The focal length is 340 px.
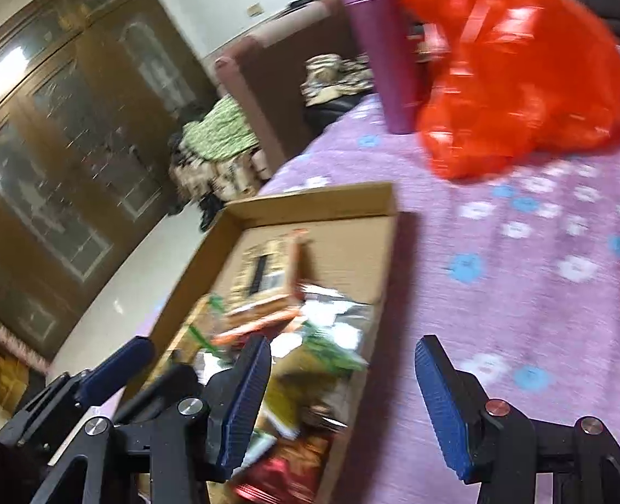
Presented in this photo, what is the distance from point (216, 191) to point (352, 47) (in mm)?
1264

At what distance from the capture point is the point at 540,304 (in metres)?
0.182

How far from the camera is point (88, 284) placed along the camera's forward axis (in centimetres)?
259.9

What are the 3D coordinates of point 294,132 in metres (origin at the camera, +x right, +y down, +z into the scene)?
(-0.075, -0.522, 1.414)

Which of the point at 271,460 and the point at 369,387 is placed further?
the point at 369,387

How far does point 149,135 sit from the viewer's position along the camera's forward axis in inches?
109.07

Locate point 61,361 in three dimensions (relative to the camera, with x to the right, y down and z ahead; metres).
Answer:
(-2.269, 0.969, 2.303)

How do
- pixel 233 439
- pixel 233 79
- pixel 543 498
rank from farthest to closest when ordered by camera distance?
pixel 233 79
pixel 543 498
pixel 233 439

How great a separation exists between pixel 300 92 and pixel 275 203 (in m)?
1.193

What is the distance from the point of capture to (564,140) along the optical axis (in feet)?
0.760

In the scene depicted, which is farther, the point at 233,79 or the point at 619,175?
the point at 233,79

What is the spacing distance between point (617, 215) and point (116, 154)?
324.8 centimetres

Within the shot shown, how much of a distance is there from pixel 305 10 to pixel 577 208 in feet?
4.960

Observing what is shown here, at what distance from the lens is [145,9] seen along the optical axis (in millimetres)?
2312

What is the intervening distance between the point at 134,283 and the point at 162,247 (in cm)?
37.0

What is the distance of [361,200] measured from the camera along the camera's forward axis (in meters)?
0.305

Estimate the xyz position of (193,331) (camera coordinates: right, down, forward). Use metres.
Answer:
(-0.091, 0.061, 0.244)

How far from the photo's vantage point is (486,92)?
0.780 ft

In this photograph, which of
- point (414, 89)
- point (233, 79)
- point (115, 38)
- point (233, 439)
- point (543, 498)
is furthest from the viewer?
point (115, 38)

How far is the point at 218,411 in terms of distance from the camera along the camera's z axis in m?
0.079

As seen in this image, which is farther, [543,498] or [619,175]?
[619,175]

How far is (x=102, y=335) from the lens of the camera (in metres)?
2.163

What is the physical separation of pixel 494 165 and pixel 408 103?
14.5 centimetres
